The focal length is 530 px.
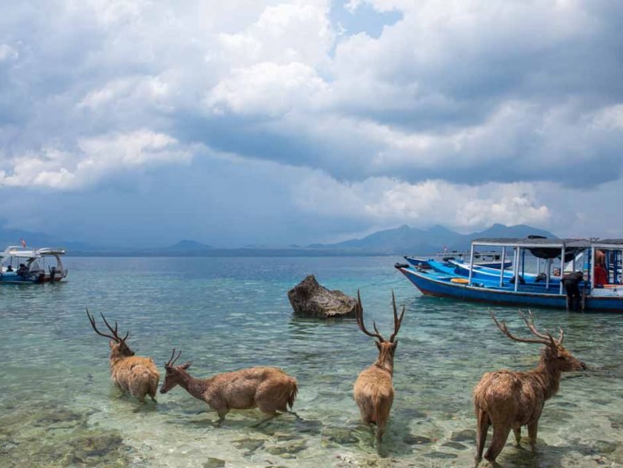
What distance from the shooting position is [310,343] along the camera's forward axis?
1893 cm

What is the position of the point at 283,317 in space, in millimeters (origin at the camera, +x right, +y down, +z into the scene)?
(-1452, 4356, 27288)

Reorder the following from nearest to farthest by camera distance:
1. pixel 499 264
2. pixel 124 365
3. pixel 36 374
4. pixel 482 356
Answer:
1. pixel 124 365
2. pixel 36 374
3. pixel 482 356
4. pixel 499 264

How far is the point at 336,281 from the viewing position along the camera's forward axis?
7307cm

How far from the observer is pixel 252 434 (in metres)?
8.85

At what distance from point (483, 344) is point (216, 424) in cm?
1219

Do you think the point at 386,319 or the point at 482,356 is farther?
the point at 386,319

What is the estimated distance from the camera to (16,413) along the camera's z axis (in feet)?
32.9

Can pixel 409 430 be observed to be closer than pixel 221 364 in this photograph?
Yes

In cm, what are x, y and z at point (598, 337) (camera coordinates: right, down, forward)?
(1081, 391, 2057)

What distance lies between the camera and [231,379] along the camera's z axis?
951 cm

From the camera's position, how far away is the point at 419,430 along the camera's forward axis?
29.7ft

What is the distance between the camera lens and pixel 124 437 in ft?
28.5

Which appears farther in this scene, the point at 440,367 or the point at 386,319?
the point at 386,319

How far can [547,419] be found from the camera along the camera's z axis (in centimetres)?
963

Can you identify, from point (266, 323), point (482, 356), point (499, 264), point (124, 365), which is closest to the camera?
point (124, 365)

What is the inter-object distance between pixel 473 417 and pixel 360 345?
875cm

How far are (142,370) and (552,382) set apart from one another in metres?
7.48

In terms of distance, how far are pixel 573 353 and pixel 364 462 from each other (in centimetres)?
1182

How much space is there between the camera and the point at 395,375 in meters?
13.4

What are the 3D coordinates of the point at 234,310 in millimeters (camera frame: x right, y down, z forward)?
(-4688, 4642, 31872)

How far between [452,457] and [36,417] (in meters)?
7.58

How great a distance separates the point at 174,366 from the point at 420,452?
4640 millimetres
